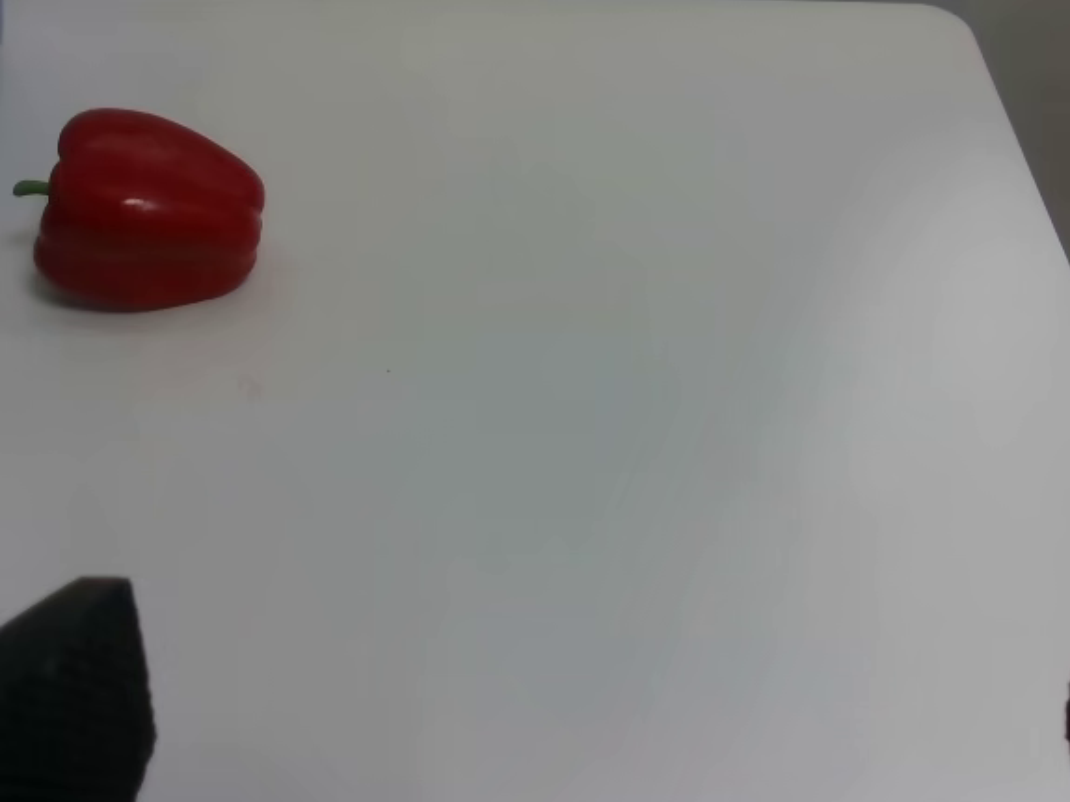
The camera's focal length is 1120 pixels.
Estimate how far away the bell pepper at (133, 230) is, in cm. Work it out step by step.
Actual size: about 8.3 cm
Endpoints: (122, 310), (150, 116)
Size in pixels = sqrt((150 - 122)^2 + (310 - 116)^2) = 196 px
Distance = focal length * actual size / size in pixels = 1120 * 8.3 / 196 = 47.4 cm
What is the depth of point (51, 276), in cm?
47.4
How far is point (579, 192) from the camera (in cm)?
56.7
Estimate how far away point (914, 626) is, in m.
0.423
